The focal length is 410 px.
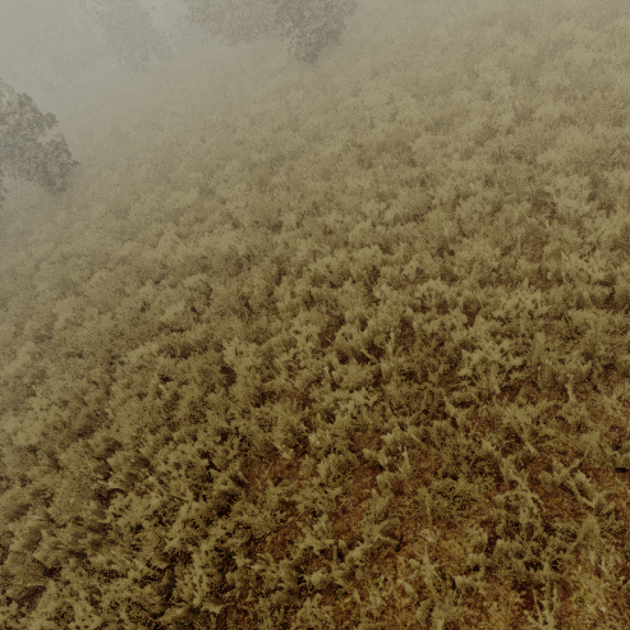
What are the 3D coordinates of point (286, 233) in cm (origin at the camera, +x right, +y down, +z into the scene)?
(-55, -163, 820)

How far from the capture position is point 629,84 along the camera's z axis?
6.95m

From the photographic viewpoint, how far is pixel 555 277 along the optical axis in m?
5.38

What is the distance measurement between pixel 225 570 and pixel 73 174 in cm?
1737

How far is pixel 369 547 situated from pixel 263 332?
3802 millimetres

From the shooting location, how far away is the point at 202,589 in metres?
4.05

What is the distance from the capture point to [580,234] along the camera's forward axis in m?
5.24

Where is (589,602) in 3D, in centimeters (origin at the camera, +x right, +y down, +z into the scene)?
(222, 232, 319)

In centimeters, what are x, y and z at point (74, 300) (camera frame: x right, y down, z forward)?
(-520, -30, 907)

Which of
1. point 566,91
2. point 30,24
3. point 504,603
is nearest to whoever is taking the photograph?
point 504,603

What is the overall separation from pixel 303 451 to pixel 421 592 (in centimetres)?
199

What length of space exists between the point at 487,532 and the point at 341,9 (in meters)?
20.2

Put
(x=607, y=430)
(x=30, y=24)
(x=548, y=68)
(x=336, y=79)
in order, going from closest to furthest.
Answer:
(x=607, y=430), (x=548, y=68), (x=336, y=79), (x=30, y=24)

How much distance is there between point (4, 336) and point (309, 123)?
9.12 meters

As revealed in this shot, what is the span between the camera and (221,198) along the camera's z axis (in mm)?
10988

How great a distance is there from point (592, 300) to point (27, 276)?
44.3 ft

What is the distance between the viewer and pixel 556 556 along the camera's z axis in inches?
127

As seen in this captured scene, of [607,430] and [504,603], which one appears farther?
[607,430]

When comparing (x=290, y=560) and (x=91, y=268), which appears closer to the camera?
(x=290, y=560)

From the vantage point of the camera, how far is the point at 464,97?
8994 mm

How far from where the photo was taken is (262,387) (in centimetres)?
592

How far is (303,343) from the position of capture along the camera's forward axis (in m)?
5.68
